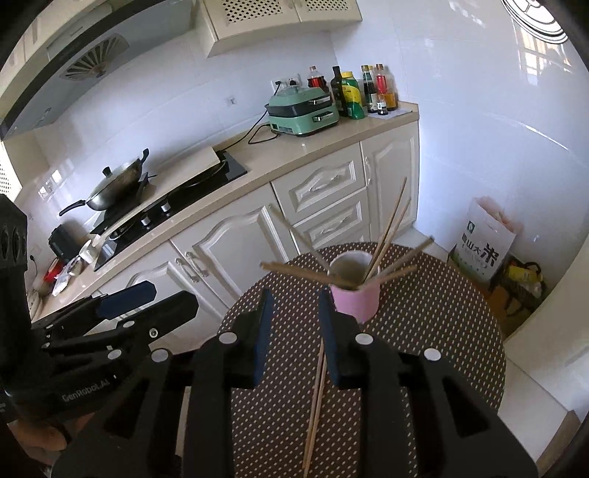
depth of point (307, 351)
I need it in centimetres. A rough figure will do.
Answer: About 36 cm.
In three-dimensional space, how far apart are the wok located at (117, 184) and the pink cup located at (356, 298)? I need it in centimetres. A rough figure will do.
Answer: About 90 cm.
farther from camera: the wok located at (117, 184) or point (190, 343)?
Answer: Point (190, 343).
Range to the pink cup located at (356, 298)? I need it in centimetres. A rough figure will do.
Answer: About 31 cm.
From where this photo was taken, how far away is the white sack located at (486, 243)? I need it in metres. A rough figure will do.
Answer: About 0.69 m.
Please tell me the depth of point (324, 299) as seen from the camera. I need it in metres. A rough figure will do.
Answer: About 0.11 m.
